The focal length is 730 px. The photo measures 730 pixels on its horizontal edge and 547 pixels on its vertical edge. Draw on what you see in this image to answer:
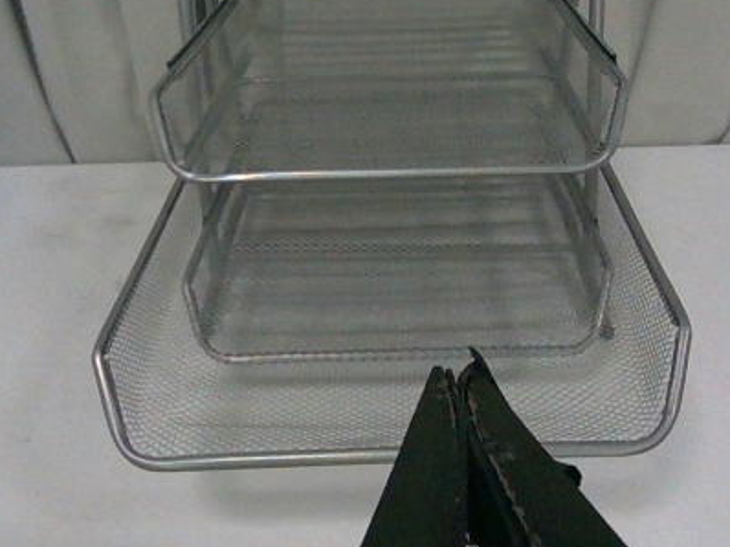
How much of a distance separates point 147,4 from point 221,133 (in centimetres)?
22.3

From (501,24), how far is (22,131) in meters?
0.488

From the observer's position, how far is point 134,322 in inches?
13.19

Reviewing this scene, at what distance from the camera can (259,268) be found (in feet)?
1.963

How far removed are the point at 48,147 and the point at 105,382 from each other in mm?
516

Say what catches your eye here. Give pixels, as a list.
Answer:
- rack (384, 228)

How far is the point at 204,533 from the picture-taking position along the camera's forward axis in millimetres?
406

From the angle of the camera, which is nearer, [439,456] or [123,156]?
[439,456]

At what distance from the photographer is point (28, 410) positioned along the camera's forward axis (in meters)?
0.488

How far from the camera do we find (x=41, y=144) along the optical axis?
74.2 centimetres

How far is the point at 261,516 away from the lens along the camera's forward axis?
413mm

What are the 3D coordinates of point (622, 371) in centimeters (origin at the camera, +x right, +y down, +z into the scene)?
(11.7, 4.4, 33.5)

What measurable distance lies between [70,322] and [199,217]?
0.174 metres

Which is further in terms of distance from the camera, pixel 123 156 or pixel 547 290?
pixel 123 156

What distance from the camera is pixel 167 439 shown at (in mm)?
324

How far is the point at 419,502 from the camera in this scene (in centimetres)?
7.4

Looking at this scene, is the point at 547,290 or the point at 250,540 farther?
the point at 547,290

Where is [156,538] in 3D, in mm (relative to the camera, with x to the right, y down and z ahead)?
(-112, 142, 404)
